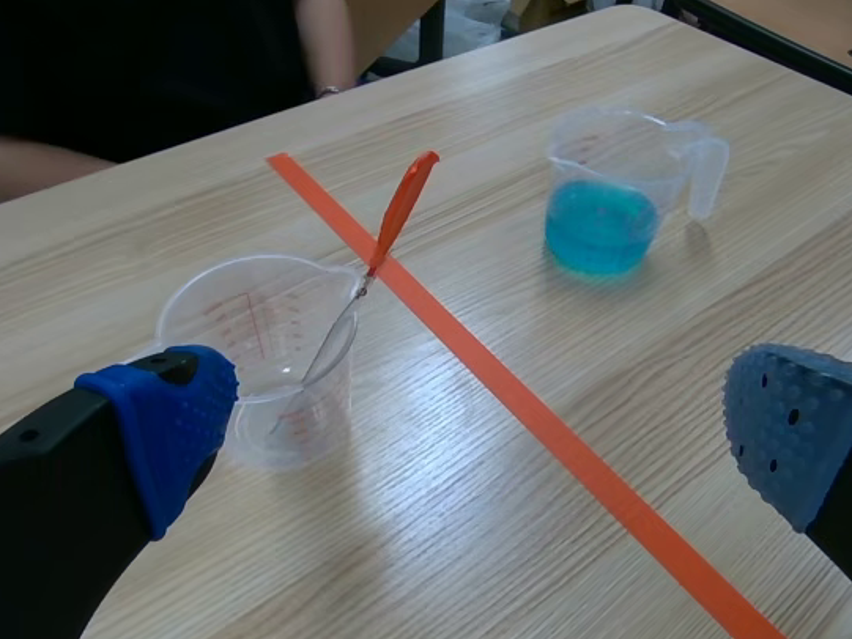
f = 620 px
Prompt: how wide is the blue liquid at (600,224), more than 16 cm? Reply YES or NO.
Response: NO.

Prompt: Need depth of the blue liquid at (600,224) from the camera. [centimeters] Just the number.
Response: 40.2

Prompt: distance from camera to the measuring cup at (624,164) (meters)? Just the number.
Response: 0.451

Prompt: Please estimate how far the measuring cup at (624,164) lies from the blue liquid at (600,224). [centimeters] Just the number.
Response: 7.9

